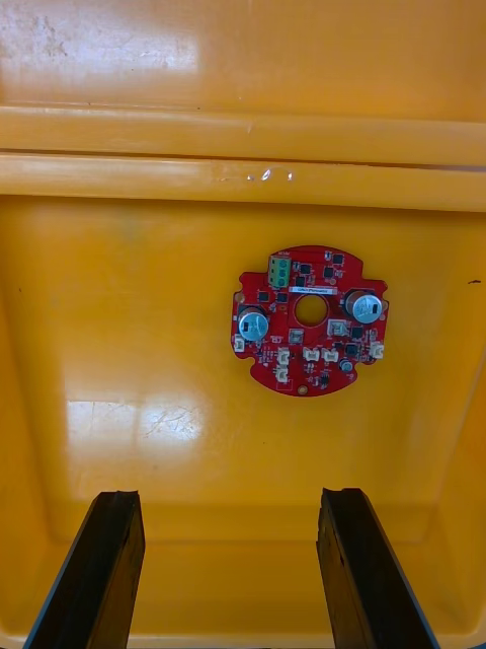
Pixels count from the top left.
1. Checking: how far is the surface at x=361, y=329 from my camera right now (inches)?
About 9.1 inches.
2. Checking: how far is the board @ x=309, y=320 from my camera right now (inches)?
About 9.2 inches.
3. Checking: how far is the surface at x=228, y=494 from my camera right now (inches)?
About 11.6 inches.
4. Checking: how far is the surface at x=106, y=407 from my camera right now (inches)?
About 10.3 inches.
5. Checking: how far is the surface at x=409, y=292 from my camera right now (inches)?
About 9.4 inches.
